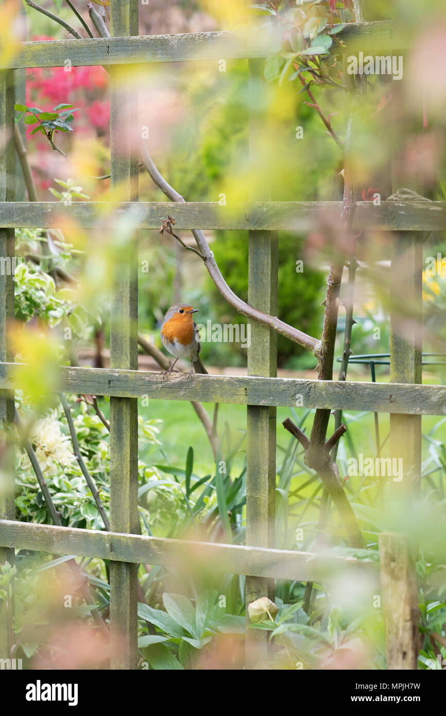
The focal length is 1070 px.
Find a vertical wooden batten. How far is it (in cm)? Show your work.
Pixel: (258, 365)
Edge pixels: (258, 60), (262, 662)
Size in the image = sqrt((262 - 258)^2 + (662 - 60)^2) = 602 px
Physical size: about 78.9 cm
Depth = focal length * physical size / size in the image = 1070 * 78.9 / 602 = 140.2 cm
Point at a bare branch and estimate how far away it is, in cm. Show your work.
Pixel: (195, 405)
Edge pixels: (139, 333), (217, 450)
Size in the image = sqrt((217 - 139)^2 + (450 - 333)^2) = 141 px
Physical size: about 24.9 cm
Depth = focal length * physical size / size in the image = 1070 * 24.9 / 141 = 189.0 cm
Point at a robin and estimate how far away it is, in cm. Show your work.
Pixel: (182, 337)
Edge pixels: (174, 304), (190, 374)
Size in the image = sqrt((190 - 174)^2 + (374 - 304)^2) = 72 px
Physical size: about 11.0 cm
Depth = focal length * physical size / size in the image = 1070 * 11.0 / 72 = 163.5 cm
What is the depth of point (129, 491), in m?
1.47
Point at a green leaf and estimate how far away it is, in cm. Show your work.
Pixel: (222, 500)
Edge pixels: (219, 451), (228, 541)
Size in the image = sqrt((228 - 219)^2 + (541 - 451)^2) = 90 px
Physical size: about 13.5 cm
Depth = focal length * physical size / size in the image = 1070 * 13.5 / 90 = 160.5 cm
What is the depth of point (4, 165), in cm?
151.0
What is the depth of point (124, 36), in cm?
142.5
